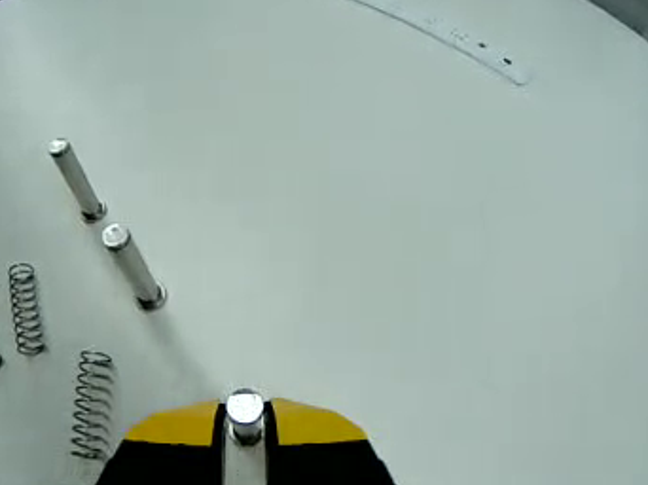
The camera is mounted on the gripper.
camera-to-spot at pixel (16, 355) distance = 0.159 m.
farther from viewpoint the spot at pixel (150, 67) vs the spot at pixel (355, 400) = The spot at pixel (150, 67).
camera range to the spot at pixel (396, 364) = 0.186 m.
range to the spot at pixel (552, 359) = 0.193 m.
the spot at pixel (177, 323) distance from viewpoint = 0.185 m.
